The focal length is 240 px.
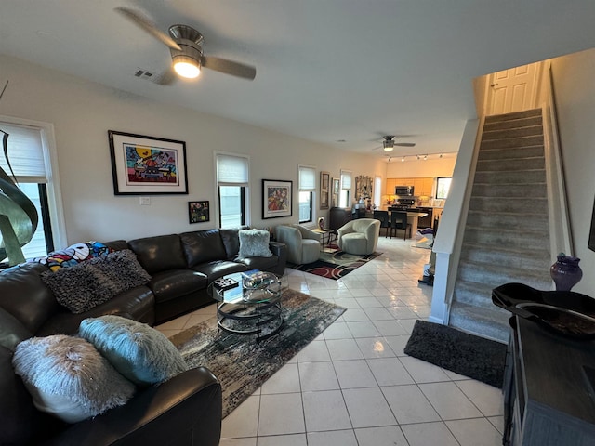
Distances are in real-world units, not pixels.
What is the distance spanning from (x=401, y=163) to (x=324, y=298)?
25.2 feet

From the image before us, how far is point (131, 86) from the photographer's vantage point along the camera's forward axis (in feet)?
8.82

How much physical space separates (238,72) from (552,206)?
12.5 ft

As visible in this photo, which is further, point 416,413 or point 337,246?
point 337,246

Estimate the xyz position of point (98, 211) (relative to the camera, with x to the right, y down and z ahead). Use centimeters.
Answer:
(-227, -13, 275)

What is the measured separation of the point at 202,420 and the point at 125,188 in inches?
109

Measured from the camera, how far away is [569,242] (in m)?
2.32

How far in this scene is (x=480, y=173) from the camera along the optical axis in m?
3.88

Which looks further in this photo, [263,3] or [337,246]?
[337,246]

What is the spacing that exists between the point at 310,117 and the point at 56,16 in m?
2.83

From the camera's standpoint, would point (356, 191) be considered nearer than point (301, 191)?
No

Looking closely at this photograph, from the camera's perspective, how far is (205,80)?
8.08 ft

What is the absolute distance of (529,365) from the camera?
1004 millimetres

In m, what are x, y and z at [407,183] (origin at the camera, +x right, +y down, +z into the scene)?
(4.16, -1.49, 9.15)

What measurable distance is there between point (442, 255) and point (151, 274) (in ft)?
10.9

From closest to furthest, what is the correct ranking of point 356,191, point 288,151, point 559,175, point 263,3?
point 263,3, point 559,175, point 288,151, point 356,191

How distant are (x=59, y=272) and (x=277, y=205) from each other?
134 inches

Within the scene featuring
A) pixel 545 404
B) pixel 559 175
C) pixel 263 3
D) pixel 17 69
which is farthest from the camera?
pixel 559 175

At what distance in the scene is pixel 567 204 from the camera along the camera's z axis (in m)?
2.56

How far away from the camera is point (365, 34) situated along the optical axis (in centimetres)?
172

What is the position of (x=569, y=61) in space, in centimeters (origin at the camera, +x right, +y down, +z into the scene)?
(367, -217, 327)

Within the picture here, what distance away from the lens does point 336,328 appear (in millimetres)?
2568

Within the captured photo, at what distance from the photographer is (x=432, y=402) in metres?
1.70
